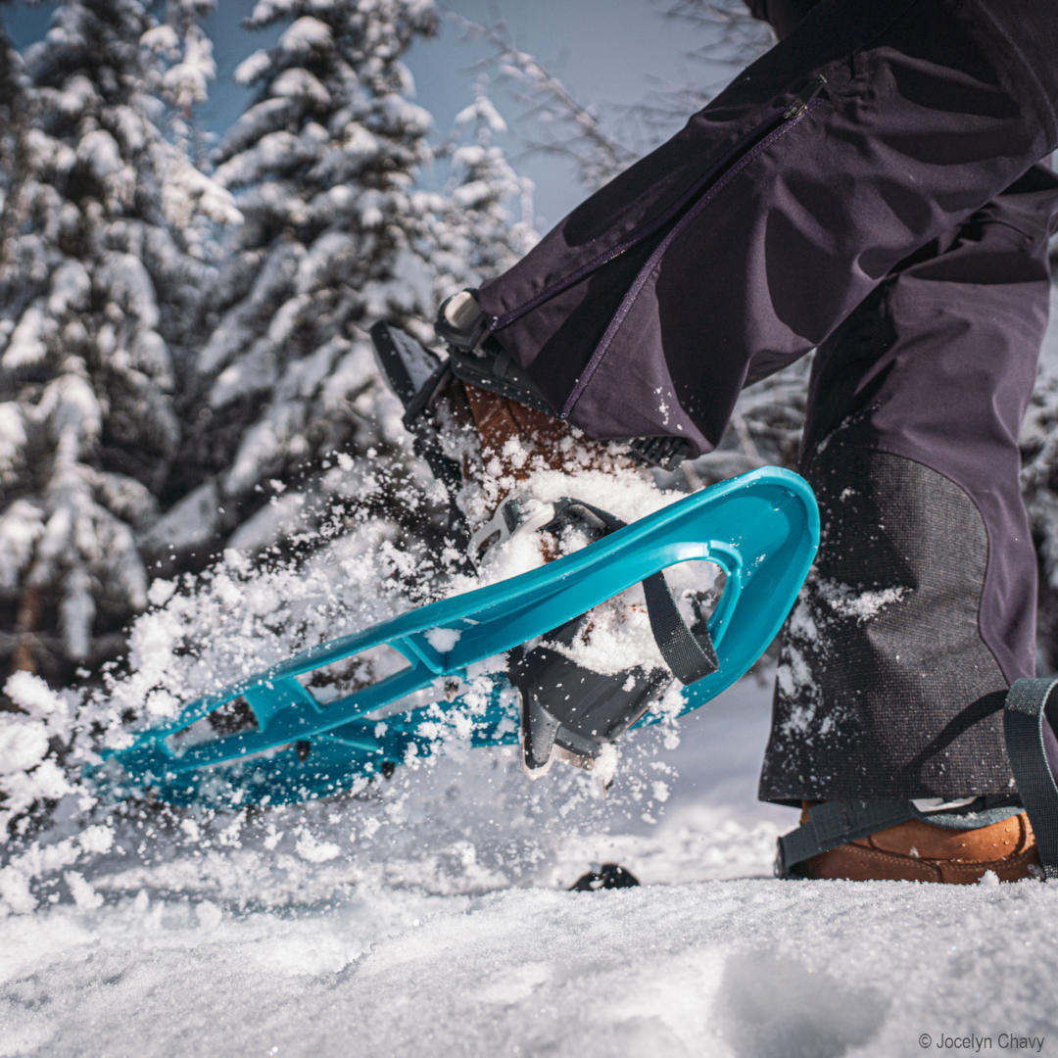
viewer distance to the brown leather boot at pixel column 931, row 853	0.64m
